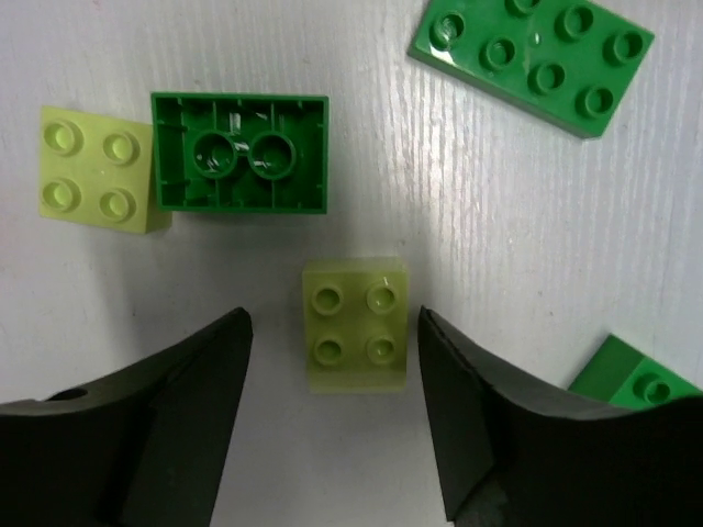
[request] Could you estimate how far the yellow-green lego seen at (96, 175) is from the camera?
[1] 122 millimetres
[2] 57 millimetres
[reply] [1] 122 millimetres
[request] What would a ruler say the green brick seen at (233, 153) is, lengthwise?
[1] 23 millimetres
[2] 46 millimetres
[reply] [2] 46 millimetres
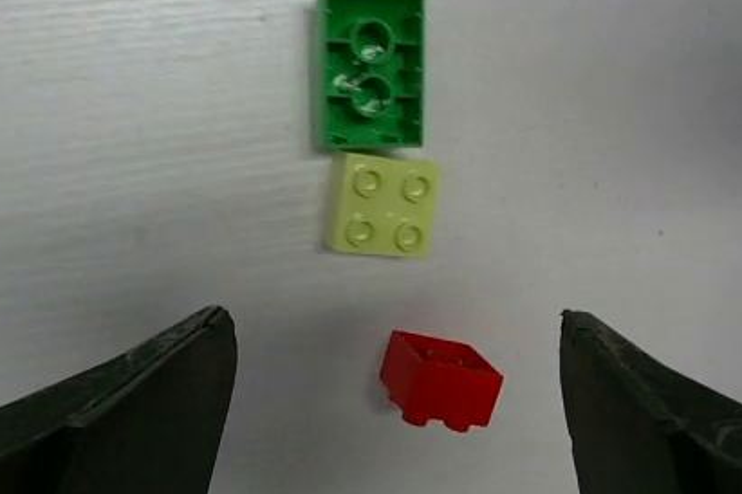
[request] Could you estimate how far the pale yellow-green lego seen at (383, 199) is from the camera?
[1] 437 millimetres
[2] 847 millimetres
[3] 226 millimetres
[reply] [3] 226 millimetres
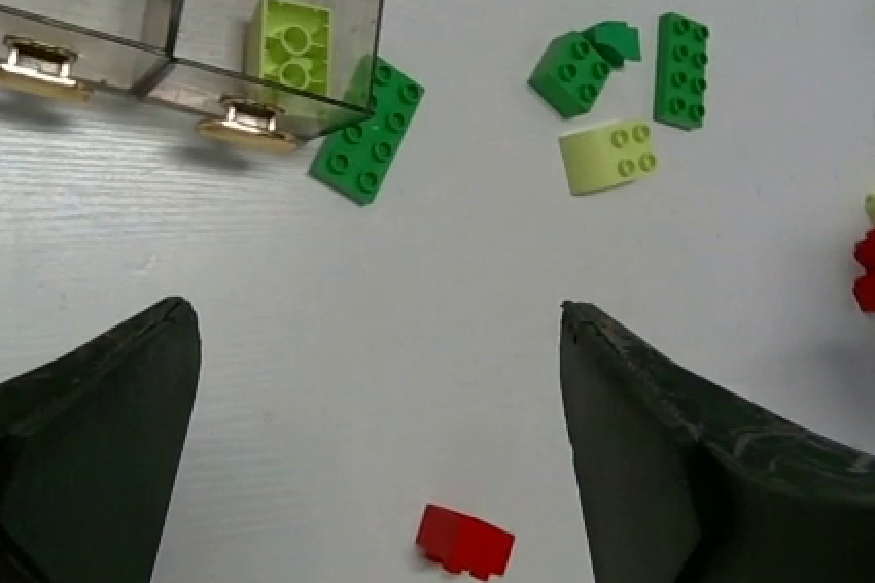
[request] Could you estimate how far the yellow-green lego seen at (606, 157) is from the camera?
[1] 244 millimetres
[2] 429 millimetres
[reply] [2] 429 millimetres
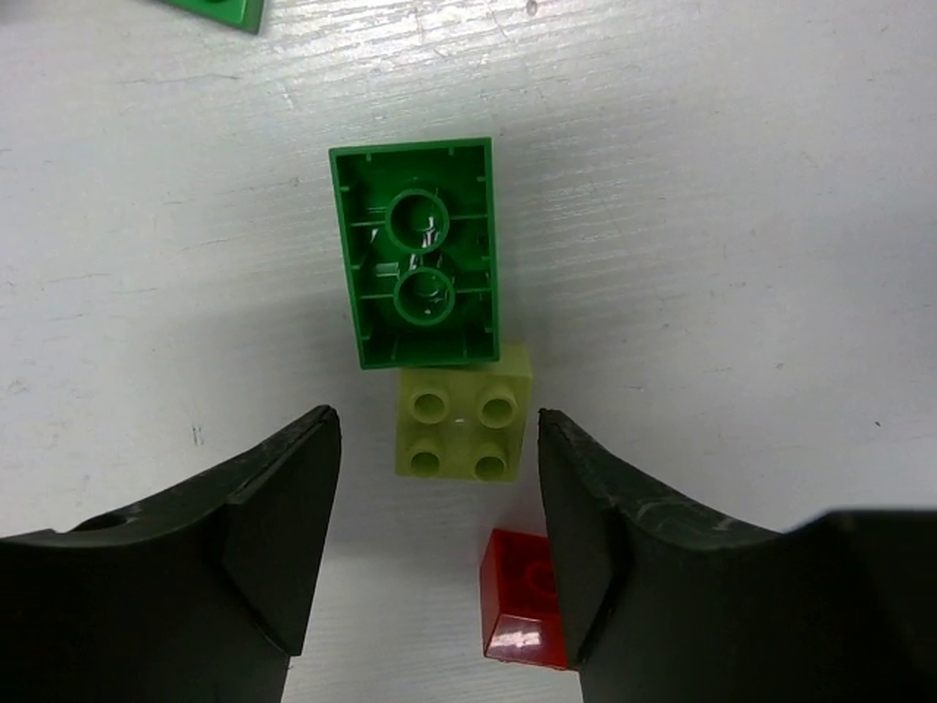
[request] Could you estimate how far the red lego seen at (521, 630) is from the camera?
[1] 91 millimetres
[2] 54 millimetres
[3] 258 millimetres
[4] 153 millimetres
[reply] [4] 153 millimetres
